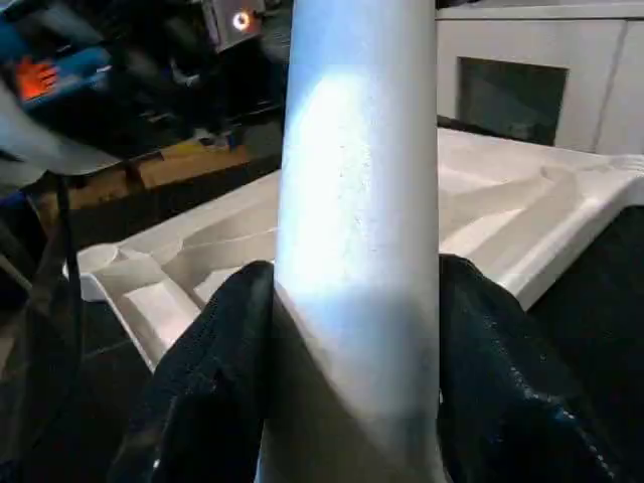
Is the tube at (358, 251) at less than 16 centimeters from the camera?
Yes.

Guess how far the surface at (398, 220) is from the lens.
8.7 centimeters.

Please estimate how far the surface at (398, 220) lies from the tube at (358, 251).
1.1 centimeters.

The surface at (344, 256) is how far from the camera?
8.4 centimeters.

Say how far the surface at (330, 193) is from the surface at (414, 406).
4.9 centimeters.

